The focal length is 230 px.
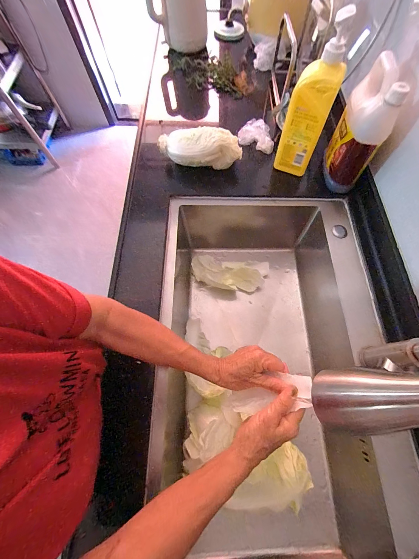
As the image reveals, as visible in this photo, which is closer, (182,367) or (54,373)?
(54,373)

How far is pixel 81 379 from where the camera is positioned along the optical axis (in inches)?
11.41

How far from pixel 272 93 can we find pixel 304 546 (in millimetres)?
1294

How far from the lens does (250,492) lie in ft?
1.436

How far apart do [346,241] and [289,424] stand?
0.432 meters

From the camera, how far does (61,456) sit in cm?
24.4

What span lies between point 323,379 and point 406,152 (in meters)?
0.547

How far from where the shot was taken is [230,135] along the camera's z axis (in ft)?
1.870

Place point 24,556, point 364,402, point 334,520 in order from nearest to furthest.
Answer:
point 364,402, point 24,556, point 334,520

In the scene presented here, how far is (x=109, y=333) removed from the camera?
331 millimetres

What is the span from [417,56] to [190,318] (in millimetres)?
722

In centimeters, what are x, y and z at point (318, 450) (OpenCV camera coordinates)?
(26.0, 40.4, 51.4)

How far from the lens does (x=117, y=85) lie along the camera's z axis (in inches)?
85.72

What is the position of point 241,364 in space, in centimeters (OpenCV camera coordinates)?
(5.0, 12.9, 34.1)

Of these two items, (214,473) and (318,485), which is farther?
(318,485)

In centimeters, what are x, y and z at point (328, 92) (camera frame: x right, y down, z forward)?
(22.9, -35.4, 43.3)

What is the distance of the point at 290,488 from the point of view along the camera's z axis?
0.425 m

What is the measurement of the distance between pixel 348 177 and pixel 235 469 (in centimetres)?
62.9

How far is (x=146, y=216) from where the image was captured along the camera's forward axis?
0.574 metres

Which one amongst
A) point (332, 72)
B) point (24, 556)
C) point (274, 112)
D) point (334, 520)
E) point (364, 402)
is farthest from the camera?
point (274, 112)

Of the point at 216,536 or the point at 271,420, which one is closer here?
the point at 271,420

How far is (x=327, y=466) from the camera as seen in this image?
1.632 ft

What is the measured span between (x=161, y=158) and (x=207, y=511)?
2.246 ft
